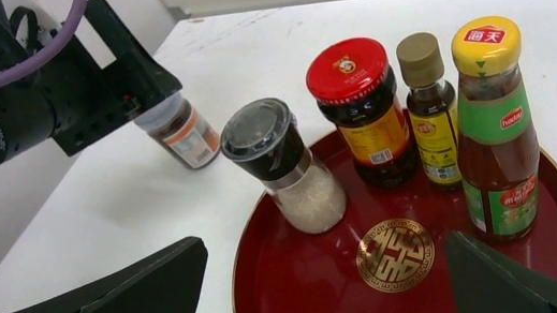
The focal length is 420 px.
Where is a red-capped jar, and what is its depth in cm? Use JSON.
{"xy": [358, 109], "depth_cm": 31.9}
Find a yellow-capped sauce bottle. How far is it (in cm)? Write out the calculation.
Pixel: (496, 132)
Opposite edges: (458, 131), (532, 126)
Span in the image = sqrt((532 - 458)^2 + (131 - 126)^2) = 74 px
Physical span ≈ 4.2 cm
Distance from the camera = focal length * physical span / span in the image = 420 * 4.2 / 74 = 23.8 cm
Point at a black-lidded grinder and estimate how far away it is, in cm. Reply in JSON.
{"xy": [282, 166], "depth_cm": 33.2}
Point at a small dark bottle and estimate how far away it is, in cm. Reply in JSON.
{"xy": [431, 108], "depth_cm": 30.6}
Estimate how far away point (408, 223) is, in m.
0.383
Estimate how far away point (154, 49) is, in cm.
84.7
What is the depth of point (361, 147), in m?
0.360
